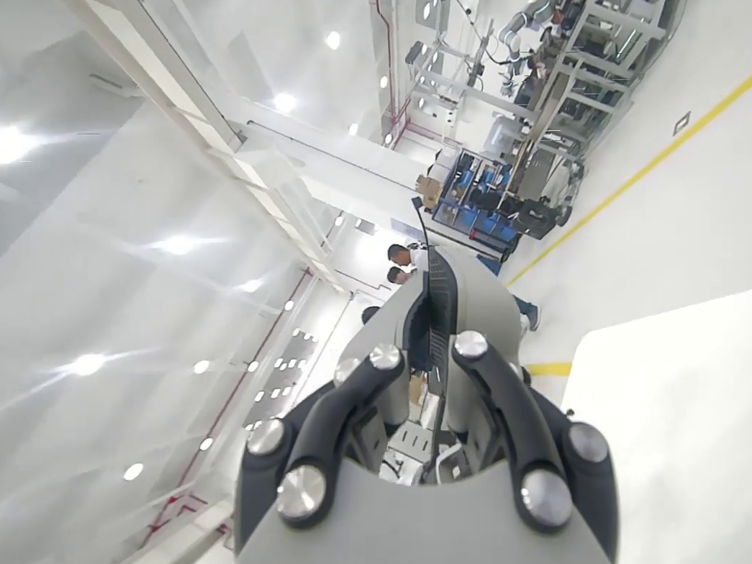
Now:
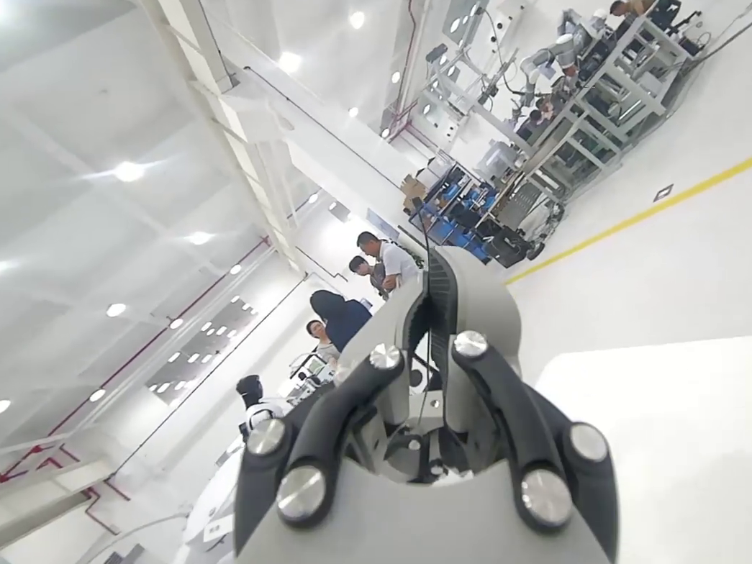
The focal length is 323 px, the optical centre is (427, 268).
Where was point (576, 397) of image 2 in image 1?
[605, 370]
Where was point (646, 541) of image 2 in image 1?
[672, 490]
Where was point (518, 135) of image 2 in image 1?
[516, 104]
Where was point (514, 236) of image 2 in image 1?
[538, 206]
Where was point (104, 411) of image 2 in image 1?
[216, 456]
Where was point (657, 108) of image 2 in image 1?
[655, 32]
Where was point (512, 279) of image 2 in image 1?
[546, 251]
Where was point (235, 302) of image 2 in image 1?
[297, 335]
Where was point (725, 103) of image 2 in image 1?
[730, 6]
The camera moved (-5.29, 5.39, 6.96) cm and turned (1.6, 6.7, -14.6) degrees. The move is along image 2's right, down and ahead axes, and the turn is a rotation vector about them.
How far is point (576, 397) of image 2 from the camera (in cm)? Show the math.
Same point in image 1: (605, 370)
Lens distortion: small
With the camera's turn undone = (605, 370) rotated by (-1.6, -6.7, 14.6) degrees = (530, 410)
Parallax in x = 530 - 576 = -46 px
Pixels from centre = 530 - 427 = 103 px
Depth = (focal length * move right - pixels from centre * move ahead) / parallax = (323 * (-5.29) - 103 * 6.96) / (-46) = (-1708.67 - 716.88) / (-46) = -2425.55 / (-46) = 52.7 cm
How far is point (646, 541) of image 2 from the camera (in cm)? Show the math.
Same point in image 1: (672, 490)
Lens distortion: small
With the camera's turn undone = (672, 490) rotated by (-1.6, -6.7, 14.6) degrees = (562, 536)
Parallax in x = 562 - 646 = -84 px
Pixels from centre = 562 - 427 = 135 px
Depth = (focal length * move right - pixels from centre * move ahead) / parallax = (323 * (-5.29) - 135 * 6.96) / (-84) = (-1708.67 - 939.6) / (-84) = -2648.27 / (-84) = 31.5 cm
